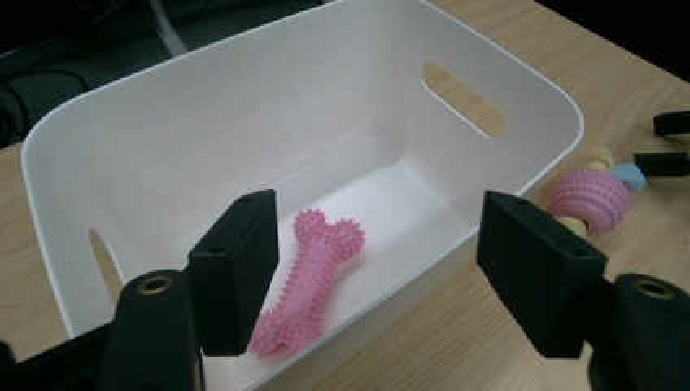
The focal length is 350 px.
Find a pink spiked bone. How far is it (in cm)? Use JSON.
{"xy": [288, 328], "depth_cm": 23.5}
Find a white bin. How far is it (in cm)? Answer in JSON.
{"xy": [295, 109], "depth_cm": 29.1}
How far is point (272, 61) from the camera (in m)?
0.247
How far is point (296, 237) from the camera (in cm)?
28.1
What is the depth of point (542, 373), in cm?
25.6
